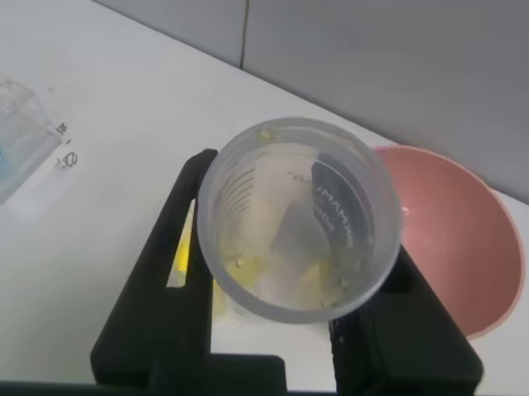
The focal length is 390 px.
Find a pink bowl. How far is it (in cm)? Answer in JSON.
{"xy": [460, 241], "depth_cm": 31.8}
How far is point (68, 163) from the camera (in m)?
0.374
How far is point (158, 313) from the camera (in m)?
0.073
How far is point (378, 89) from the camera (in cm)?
36.7
